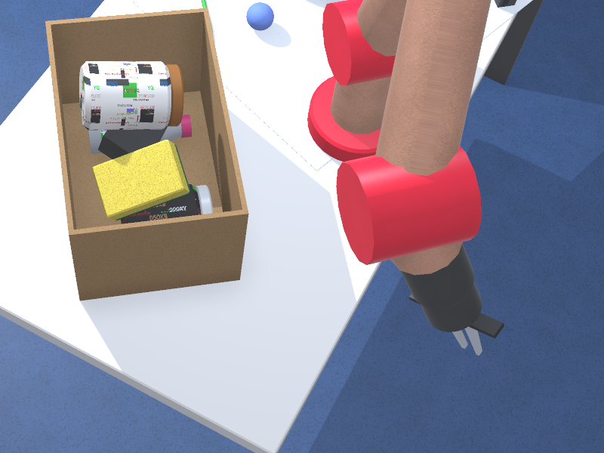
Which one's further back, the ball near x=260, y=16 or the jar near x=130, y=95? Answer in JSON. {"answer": "ball"}
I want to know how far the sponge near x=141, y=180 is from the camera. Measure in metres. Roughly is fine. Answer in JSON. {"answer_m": 1.3}
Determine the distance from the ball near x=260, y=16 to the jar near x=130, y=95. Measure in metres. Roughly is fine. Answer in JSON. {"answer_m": 0.3}
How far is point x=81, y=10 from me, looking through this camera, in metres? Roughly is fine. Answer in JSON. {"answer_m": 2.3}
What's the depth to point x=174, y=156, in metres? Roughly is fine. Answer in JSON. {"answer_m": 1.3}
